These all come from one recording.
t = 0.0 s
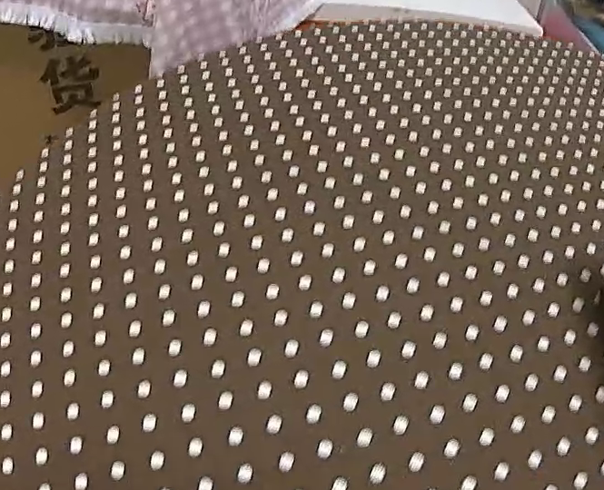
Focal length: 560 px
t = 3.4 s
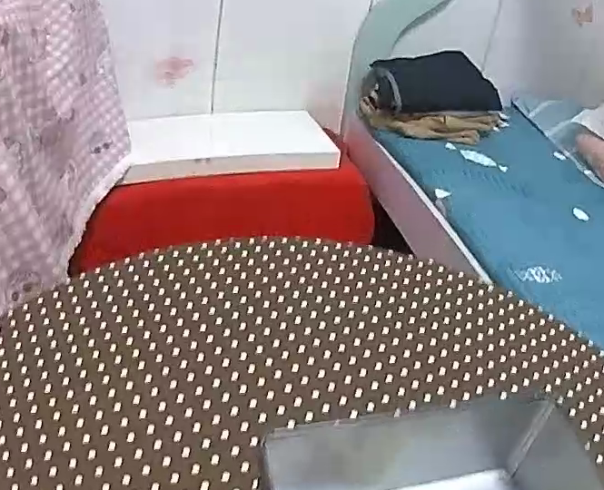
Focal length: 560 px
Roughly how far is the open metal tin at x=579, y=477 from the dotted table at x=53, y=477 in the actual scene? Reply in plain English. Roughly 0.267 meters in a straight line.
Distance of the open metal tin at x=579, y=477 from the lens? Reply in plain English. Around 0.219 meters.
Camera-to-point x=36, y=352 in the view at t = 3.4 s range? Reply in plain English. About 0.333 meters.
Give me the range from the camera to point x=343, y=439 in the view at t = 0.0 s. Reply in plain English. About 0.153 meters from the camera.
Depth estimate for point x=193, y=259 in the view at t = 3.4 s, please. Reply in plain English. Looks like 0.426 meters.
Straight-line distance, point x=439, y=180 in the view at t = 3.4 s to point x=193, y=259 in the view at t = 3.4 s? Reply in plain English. Looks like 0.925 meters.
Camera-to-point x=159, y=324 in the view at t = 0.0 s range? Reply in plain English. I'd say 0.181 meters.
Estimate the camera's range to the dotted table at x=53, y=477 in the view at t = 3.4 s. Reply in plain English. The depth is 0.259 meters.
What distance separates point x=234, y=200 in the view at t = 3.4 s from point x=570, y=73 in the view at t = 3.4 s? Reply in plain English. 1.224 meters or so.
